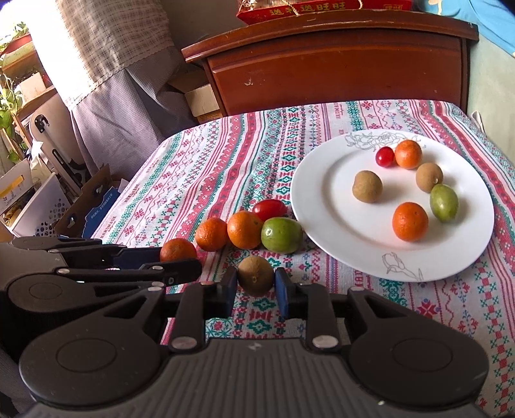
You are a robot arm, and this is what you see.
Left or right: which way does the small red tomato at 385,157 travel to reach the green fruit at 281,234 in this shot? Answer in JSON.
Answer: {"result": "left"}
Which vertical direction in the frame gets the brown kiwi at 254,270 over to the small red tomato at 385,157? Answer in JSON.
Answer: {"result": "up"}
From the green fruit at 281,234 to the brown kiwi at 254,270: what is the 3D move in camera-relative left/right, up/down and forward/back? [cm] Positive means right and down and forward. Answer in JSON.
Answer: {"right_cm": -2.0, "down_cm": 1.8, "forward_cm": -4.0}
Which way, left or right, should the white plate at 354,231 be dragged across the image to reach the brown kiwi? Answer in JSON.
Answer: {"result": "left"}
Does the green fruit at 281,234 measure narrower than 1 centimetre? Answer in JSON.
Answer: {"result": false}
